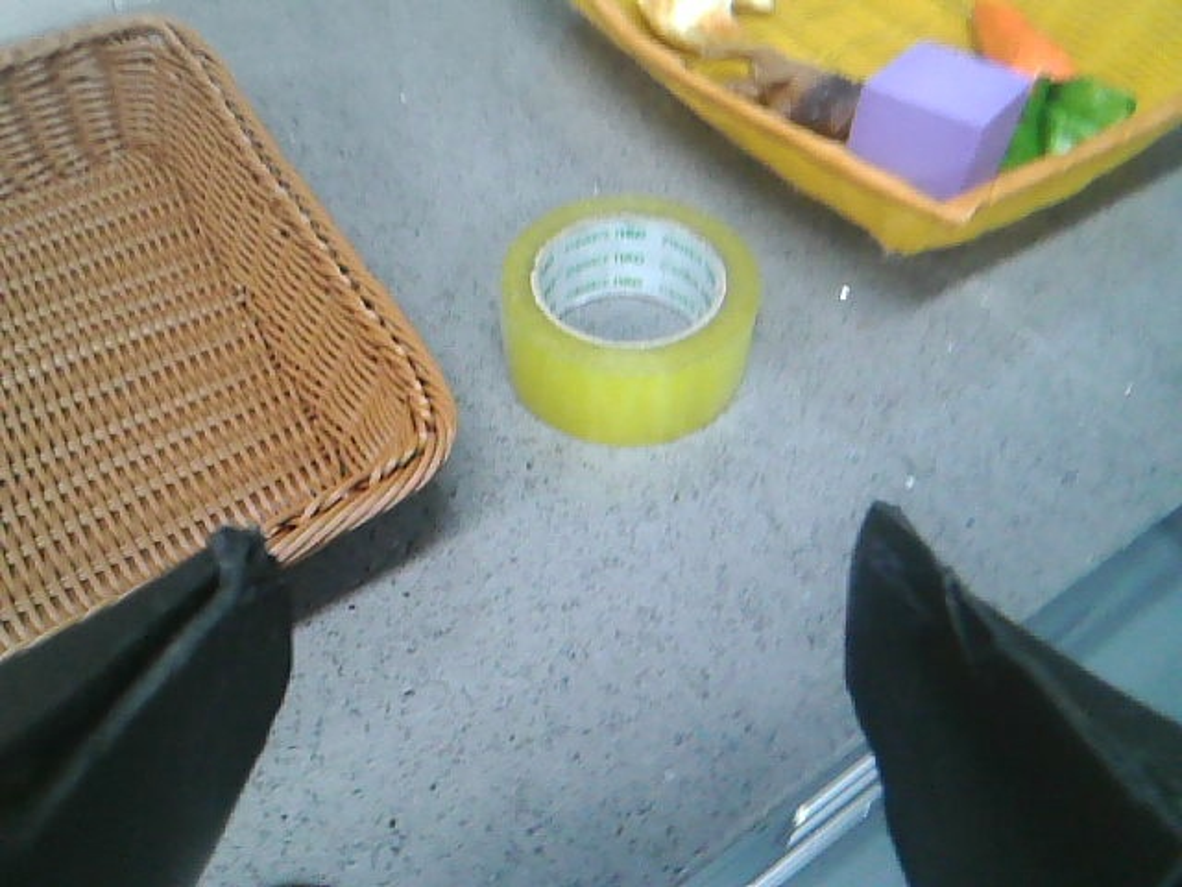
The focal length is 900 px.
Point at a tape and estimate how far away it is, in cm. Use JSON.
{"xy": [630, 303], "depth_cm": 43.9}
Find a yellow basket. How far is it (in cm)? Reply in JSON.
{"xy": [1127, 45], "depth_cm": 52.5}
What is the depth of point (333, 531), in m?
0.280
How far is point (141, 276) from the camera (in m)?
0.427
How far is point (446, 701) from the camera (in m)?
0.313
